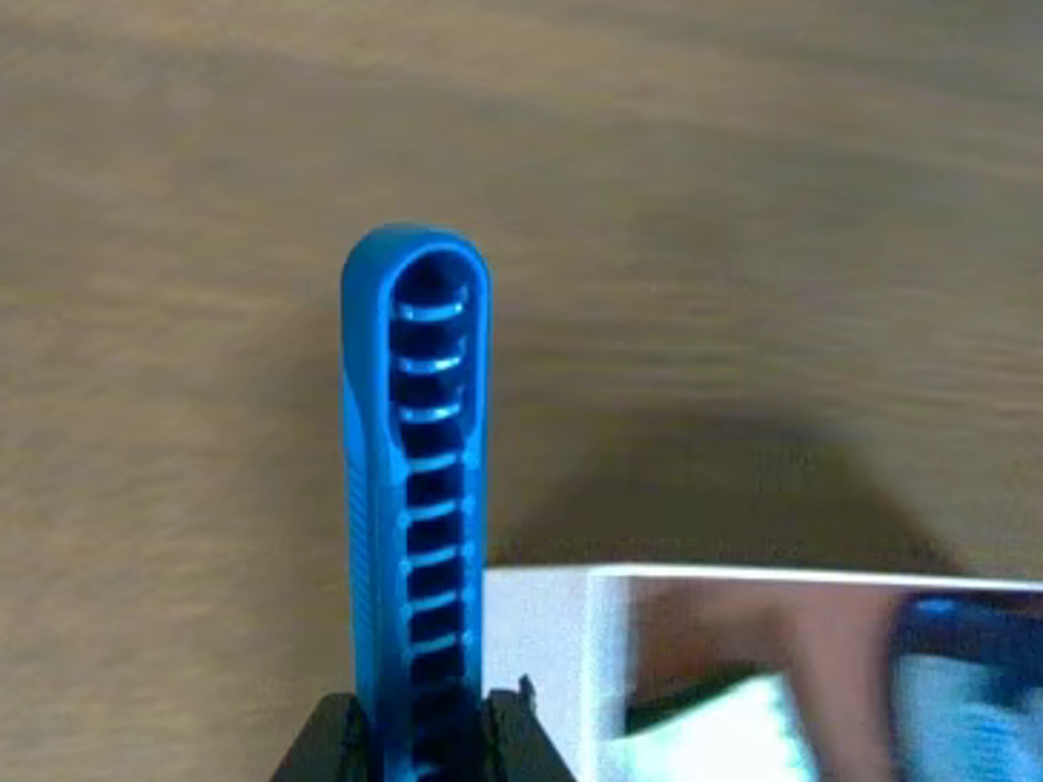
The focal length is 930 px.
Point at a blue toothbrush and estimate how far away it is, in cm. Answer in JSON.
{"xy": [414, 279], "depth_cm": 8.0}
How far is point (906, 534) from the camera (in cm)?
32.4
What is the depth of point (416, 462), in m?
0.082
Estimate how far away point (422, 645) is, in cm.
8.6
